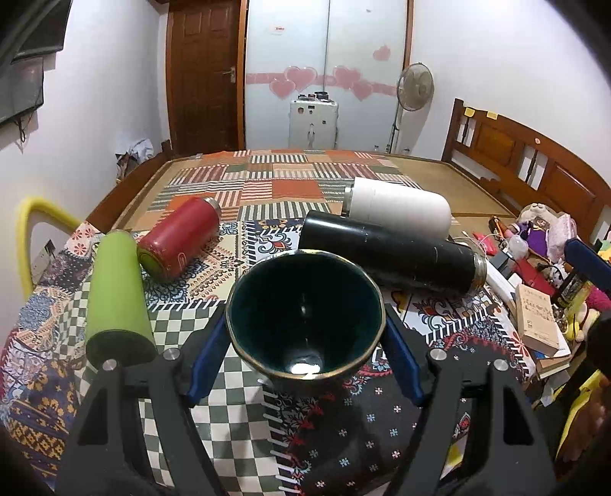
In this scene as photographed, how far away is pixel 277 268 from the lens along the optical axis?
0.125 m

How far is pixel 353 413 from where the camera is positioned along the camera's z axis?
0.461 feet

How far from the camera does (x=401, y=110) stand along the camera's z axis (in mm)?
1640

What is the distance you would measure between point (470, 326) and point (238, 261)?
0.283 m

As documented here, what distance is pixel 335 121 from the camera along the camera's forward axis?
161.2 cm

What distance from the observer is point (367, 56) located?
61.87 inches

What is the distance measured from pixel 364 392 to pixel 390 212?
0.191 meters

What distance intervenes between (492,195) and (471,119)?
0.545 meters

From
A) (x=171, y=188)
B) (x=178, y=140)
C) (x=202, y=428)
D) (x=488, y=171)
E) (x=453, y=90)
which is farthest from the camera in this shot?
(x=178, y=140)

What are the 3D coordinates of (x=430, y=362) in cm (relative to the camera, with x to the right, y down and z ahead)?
(4.5, 4.2, 6.8)

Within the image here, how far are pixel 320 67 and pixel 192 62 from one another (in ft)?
4.718

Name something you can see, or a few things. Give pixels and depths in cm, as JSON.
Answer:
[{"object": "red flask", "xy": [180, 240], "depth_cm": 23.4}, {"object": "green flask", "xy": [115, 290], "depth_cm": 15.0}, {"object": "white flask", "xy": [397, 208], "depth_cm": 25.5}, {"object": "dark green cup", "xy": [305, 317], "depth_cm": 14.4}, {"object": "black flask", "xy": [388, 253], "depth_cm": 21.6}]

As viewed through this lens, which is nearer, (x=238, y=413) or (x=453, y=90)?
(x=238, y=413)

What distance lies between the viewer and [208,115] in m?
2.194

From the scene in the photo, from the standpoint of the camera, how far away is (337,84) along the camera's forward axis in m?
1.739

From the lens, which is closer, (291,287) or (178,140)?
(291,287)

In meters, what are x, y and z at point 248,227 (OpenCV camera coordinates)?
(-0.084, -0.027, 0.336)

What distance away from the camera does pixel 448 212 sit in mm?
251
